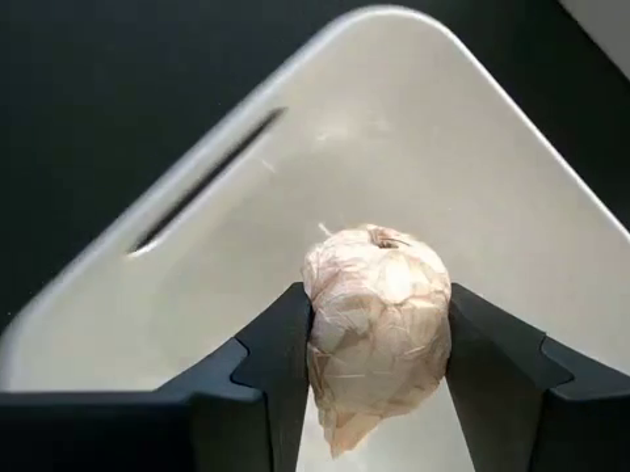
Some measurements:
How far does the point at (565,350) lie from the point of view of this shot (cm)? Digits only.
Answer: 6.7
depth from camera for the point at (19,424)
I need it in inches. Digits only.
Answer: 1.4
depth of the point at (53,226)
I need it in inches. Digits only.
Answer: 7.1
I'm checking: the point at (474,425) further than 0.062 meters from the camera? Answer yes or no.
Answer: Yes.
